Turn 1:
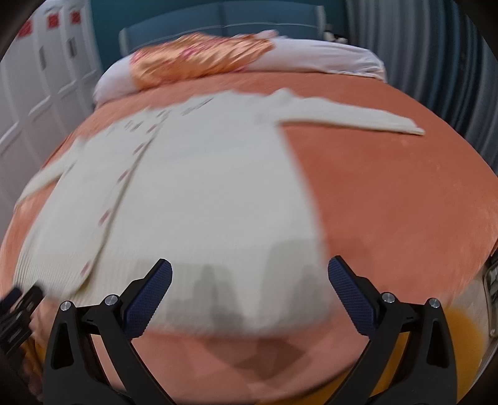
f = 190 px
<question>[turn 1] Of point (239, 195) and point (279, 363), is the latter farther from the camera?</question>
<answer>No.</answer>
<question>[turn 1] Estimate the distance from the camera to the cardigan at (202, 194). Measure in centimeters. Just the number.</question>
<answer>20.2</answer>
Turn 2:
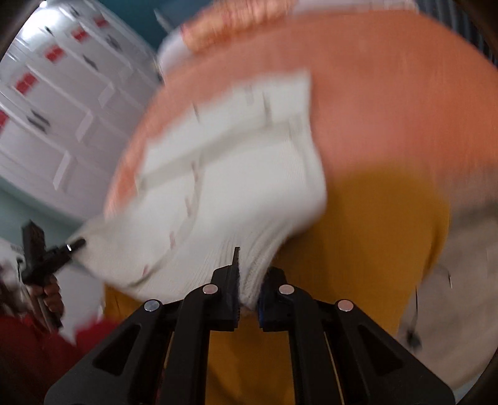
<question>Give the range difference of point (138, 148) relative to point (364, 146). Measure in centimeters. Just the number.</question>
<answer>43.6</answer>
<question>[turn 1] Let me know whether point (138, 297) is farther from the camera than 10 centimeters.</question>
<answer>No.</answer>
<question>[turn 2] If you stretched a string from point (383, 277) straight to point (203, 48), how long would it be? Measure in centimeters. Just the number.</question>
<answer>132.8</answer>
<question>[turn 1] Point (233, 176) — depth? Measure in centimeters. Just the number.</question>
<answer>21.8</answer>
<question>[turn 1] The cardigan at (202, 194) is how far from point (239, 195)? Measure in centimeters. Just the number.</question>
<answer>4.0</answer>
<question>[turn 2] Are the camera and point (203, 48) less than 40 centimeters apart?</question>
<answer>No.</answer>
